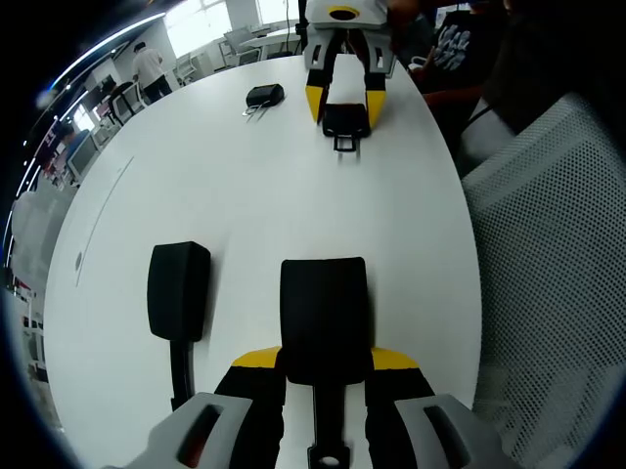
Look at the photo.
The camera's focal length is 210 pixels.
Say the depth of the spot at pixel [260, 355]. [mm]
90 mm.
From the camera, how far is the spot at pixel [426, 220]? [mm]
151 mm.
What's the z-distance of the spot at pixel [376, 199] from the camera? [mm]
161 mm.
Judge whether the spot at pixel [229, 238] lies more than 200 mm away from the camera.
No.
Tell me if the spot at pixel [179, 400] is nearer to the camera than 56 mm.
No.
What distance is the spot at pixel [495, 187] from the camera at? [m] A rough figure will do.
0.14 m.
